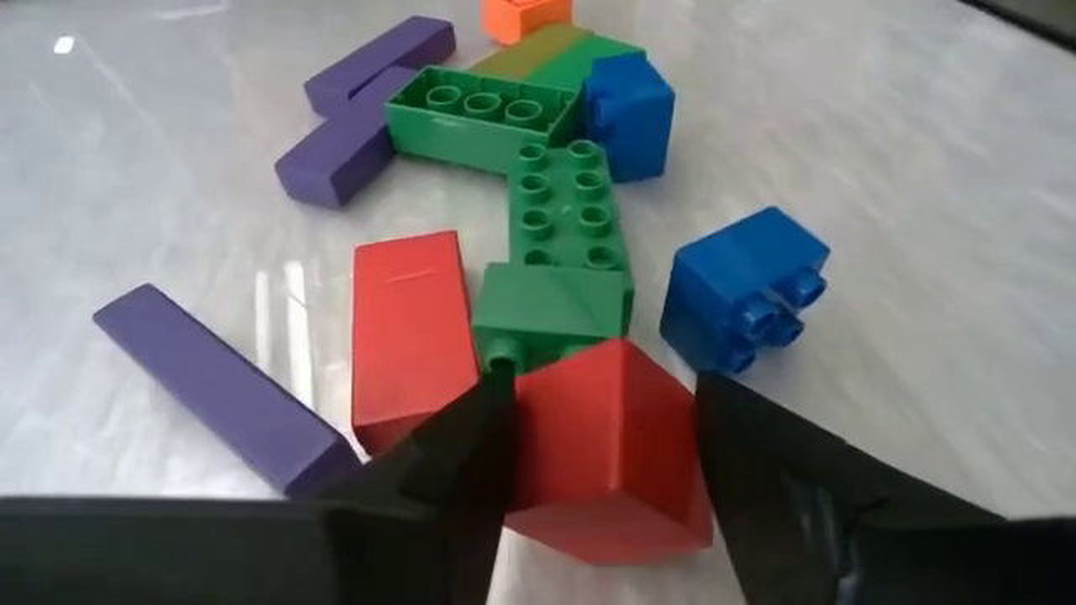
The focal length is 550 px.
- Measuring each object's horizontal distance from the right edge of the image, which is closer, the blue brick at 629,94 or the purple bar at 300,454?
= the blue brick
- Which is horizontally closer to the image's left edge, the long green block at 464,116 or the purple bar?
= the purple bar
- Dragging the mouse pointer from the blue brick at 629,94 to the long green block at 464,116 in this image, which way would it move, left or right?
= left
- If the red block at 611,488 and the purple bar swapped places, would the red block at 611,488 look smaller to the camera afterward?
= yes
